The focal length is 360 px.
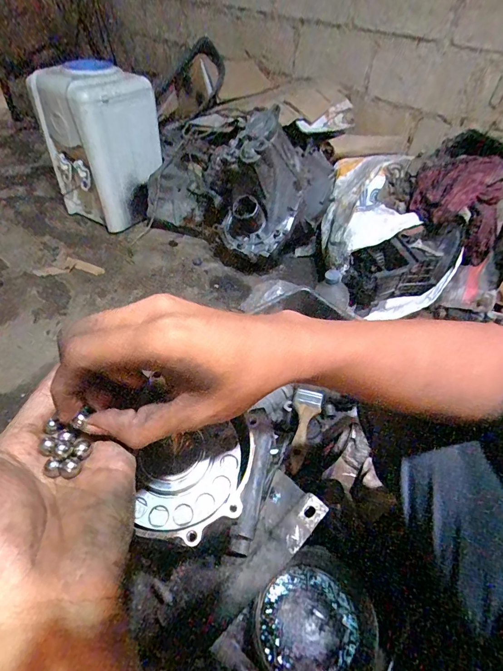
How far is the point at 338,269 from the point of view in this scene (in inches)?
42.40

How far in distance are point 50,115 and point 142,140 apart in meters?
0.287

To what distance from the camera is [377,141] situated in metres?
1.397

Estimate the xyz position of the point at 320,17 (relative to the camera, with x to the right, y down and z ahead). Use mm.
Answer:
(244, -1122, 1274)

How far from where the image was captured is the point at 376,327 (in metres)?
0.295

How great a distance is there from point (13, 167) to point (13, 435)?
2.101 m

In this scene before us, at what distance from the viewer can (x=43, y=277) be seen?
1184mm

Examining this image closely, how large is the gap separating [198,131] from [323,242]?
610 mm

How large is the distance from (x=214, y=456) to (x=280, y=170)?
0.996 metres

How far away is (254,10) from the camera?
153.7 centimetres

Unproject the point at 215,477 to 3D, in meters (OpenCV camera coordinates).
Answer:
(-0.027, 0.108, 0.274)

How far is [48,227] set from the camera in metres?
1.397

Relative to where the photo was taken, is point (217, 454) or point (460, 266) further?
point (460, 266)

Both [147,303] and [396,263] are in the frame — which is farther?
[396,263]

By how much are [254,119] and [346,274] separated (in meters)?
0.504

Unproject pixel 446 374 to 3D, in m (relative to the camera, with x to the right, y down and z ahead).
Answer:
(0.150, 0.030, 0.278)

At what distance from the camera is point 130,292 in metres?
1.221

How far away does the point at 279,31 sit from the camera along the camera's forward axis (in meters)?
1.473

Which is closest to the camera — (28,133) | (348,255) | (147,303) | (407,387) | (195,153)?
(147,303)

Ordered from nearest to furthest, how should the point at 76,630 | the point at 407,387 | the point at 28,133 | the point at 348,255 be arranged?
the point at 76,630 < the point at 407,387 < the point at 348,255 < the point at 28,133

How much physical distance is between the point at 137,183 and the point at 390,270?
3.120 ft

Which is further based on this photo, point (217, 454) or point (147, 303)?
point (217, 454)

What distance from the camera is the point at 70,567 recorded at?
144mm
